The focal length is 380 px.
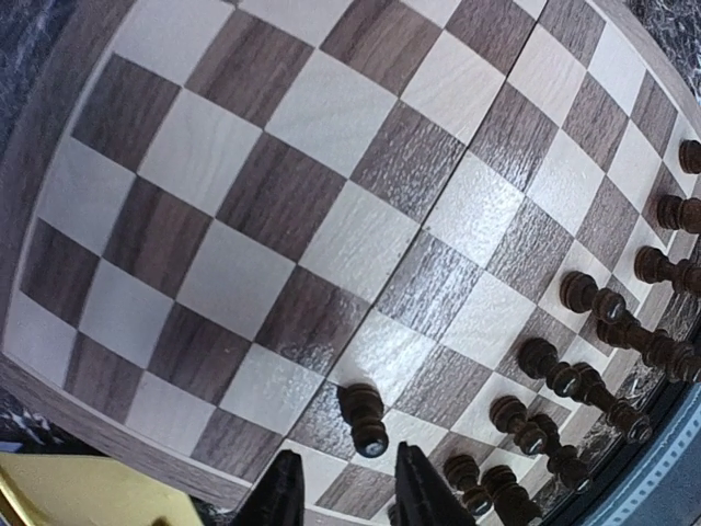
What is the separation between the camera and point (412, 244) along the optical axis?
0.394ft

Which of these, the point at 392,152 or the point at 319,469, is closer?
the point at 392,152

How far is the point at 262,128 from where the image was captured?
0.348ft

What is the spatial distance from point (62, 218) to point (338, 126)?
9.7cm

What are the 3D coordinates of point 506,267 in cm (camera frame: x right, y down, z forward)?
(5.9, 0.1, 12.6)

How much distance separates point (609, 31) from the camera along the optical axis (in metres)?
0.11

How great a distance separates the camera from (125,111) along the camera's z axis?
0.10m

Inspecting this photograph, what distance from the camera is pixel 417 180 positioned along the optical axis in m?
0.12

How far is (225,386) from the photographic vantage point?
0.12m

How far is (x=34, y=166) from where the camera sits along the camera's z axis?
0.10m

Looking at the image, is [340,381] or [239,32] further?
[340,381]

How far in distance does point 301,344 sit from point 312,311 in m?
0.01

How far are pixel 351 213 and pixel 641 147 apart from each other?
0.13 meters

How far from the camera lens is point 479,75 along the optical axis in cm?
11.0

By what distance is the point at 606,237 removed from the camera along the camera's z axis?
0.13 m

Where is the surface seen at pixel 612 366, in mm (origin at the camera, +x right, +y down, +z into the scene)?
(132, 50, 145)

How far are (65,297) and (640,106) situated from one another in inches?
9.56

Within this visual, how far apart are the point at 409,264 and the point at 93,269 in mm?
107

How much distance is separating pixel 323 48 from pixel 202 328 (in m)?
0.10

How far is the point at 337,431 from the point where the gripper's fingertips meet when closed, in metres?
0.04

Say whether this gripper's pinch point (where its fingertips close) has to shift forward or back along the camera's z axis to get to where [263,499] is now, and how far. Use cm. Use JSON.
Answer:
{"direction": "back", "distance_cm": 2.6}

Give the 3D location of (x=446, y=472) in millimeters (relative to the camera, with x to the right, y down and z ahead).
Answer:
(46, 91, 143)

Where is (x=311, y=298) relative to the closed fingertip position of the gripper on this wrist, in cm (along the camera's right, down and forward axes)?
(-1.2, -4.3, 2.8)

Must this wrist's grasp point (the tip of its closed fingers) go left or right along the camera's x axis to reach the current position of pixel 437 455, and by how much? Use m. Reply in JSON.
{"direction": "right", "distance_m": 0.038}
